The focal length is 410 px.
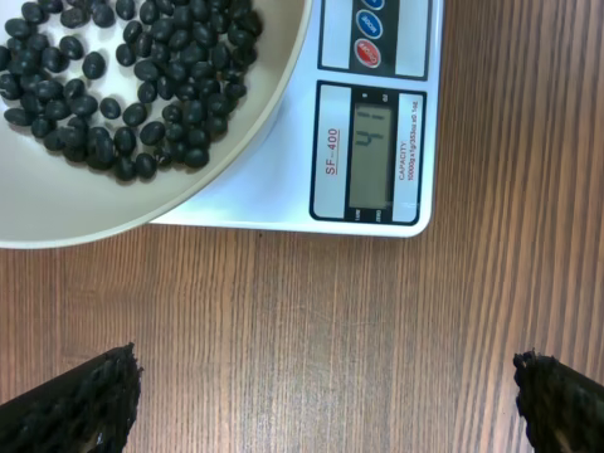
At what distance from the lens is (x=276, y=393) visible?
8.86 inches

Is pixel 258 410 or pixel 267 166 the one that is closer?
pixel 267 166

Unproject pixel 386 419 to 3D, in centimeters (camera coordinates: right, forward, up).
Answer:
(4.7, 22.2, -10.7)

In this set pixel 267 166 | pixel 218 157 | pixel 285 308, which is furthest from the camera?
pixel 285 308

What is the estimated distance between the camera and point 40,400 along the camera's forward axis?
0.232 feet

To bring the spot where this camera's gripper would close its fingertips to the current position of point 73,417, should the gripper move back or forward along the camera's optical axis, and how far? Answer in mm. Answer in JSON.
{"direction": "back", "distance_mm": 17}

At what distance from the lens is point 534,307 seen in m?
0.215

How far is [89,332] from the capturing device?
0.756ft

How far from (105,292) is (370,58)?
7.29 inches

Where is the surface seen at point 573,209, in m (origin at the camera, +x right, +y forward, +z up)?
(0.149, 0.211, 0.009)

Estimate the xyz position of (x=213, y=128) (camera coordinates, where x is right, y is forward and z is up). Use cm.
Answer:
(-3.8, 17.9, 4.2)

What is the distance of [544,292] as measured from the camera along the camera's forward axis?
0.214 m

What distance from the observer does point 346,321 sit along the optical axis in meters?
0.221

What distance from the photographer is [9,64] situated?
0.186 m

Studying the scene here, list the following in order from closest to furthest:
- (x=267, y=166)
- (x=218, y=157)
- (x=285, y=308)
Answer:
(x=218, y=157) < (x=267, y=166) < (x=285, y=308)

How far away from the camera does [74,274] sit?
9.04 inches

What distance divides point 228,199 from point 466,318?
0.142 m

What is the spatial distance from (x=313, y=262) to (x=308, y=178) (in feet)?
0.159

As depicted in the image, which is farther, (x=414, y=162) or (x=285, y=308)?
(x=285, y=308)

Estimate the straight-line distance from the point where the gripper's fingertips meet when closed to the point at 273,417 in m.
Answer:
0.150

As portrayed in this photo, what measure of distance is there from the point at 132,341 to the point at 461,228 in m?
0.188

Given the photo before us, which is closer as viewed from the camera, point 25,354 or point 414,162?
point 414,162

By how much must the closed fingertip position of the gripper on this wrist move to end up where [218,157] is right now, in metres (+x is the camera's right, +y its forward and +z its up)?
(-0.043, 0.082, 0.063)

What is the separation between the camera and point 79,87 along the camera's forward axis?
0.185m

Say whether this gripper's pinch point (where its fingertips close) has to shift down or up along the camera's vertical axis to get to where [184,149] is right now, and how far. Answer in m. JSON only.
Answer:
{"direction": "up", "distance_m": 0.067}

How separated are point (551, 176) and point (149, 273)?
0.225 meters

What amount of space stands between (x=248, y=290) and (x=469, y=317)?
12.2cm
